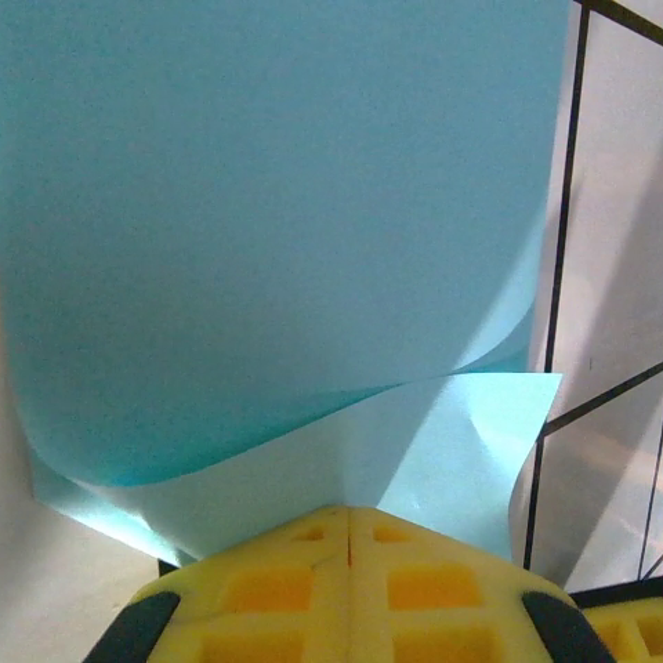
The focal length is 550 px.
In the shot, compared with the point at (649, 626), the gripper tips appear higher.
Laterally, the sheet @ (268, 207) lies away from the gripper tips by 1.0cm left.
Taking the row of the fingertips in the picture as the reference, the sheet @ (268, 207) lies above it.
